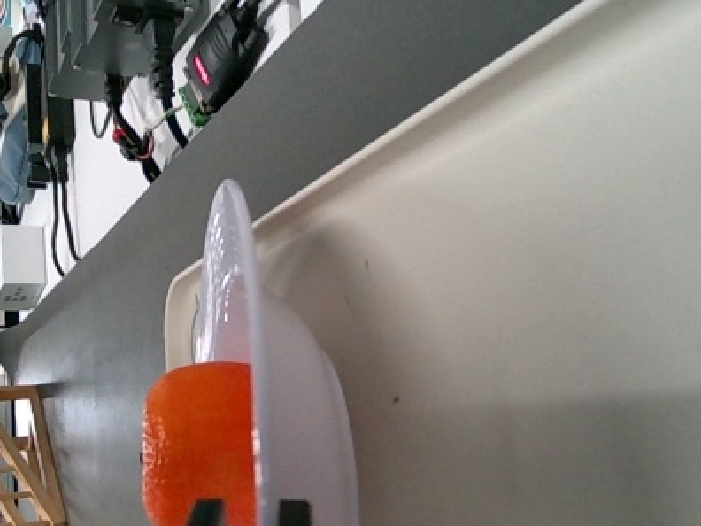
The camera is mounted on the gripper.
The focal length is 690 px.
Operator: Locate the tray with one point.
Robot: column 558, row 376
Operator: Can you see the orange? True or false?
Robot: True.
